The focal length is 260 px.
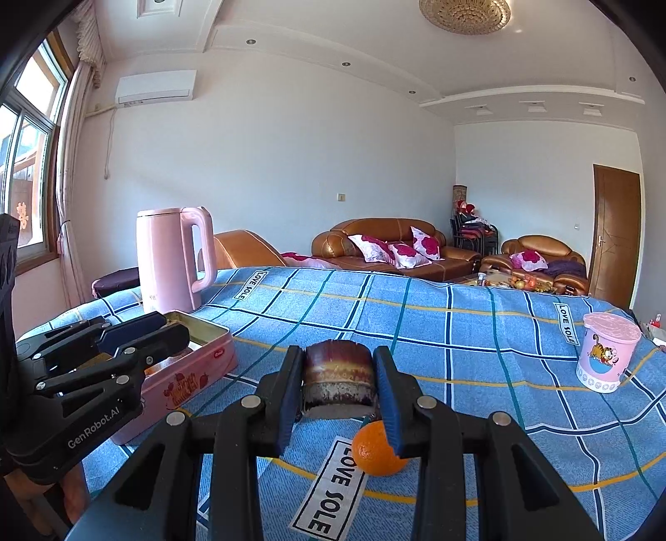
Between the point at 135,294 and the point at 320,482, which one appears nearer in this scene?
the point at 320,482

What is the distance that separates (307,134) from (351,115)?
0.717 metres

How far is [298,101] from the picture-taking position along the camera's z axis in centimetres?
225.2

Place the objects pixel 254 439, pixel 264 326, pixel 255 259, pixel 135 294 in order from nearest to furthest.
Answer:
pixel 254 439 → pixel 264 326 → pixel 135 294 → pixel 255 259

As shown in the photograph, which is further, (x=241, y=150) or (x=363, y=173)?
(x=363, y=173)

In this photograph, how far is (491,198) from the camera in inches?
139.08

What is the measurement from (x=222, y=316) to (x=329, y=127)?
2835mm

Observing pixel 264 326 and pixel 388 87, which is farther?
pixel 388 87

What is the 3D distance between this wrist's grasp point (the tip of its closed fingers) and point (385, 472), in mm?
103

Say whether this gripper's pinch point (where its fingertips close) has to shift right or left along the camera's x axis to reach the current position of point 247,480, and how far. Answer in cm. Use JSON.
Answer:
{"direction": "left", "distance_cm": 2.3}

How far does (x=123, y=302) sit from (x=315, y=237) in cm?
242.4

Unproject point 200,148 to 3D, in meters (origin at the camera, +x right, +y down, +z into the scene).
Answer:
(-1.258, -1.278, 1.876)

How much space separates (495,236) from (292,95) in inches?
137.79

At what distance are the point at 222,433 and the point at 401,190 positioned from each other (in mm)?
3678

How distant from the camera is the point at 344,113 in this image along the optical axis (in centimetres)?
259.2

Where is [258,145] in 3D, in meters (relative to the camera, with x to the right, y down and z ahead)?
(-0.769, -1.398, 2.183)

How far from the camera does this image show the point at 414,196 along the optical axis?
3.500m

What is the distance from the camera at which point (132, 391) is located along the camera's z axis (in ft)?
0.255

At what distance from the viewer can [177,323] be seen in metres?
0.141

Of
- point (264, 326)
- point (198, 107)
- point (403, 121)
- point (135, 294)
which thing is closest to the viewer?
point (264, 326)

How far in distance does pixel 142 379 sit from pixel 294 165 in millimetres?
2714

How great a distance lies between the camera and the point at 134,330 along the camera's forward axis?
133 millimetres

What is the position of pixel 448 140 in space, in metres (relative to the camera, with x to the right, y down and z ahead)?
(2.008, -2.630, 3.724)

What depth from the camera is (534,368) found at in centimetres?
25.2

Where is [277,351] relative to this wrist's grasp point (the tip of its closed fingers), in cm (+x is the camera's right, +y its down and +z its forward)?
(-8.0, 5.1, 20.2)

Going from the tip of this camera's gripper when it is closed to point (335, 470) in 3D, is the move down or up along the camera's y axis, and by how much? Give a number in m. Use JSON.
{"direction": "down", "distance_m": 0.105}

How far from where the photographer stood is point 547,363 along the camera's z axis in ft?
0.852
